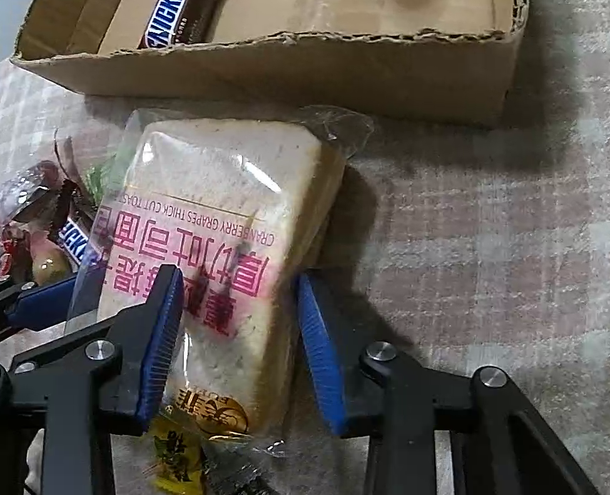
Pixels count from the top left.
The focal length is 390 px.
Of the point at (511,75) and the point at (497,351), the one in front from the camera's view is the point at (511,75).
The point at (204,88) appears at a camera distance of 14.8 cm.
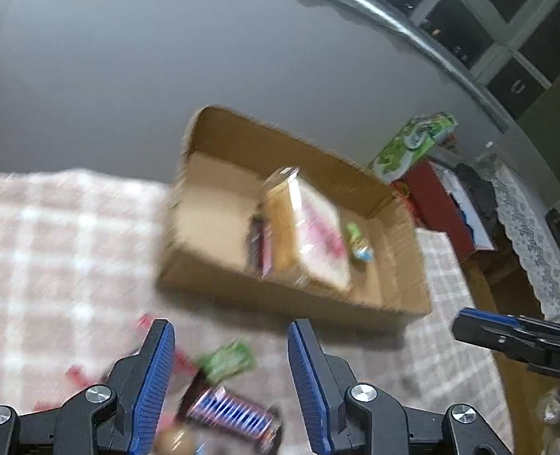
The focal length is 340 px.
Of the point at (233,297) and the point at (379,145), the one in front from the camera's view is the point at (233,297).
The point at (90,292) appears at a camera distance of 21.3 cm.
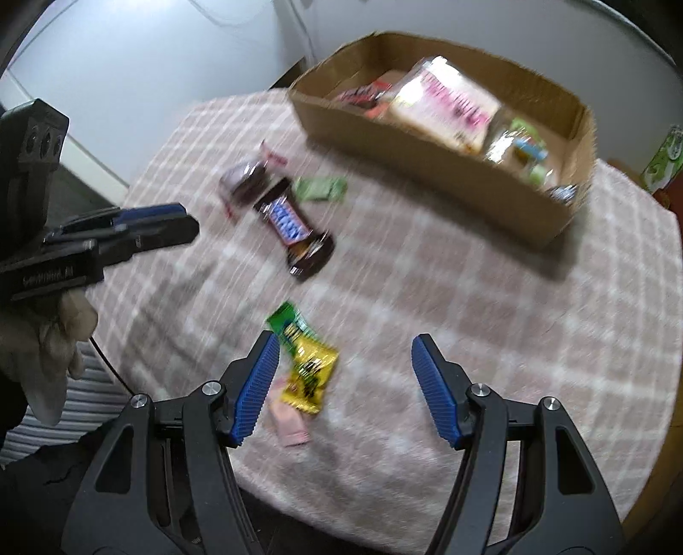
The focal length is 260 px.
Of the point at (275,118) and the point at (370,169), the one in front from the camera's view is the point at (370,169).
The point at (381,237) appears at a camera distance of 19.5 cm.
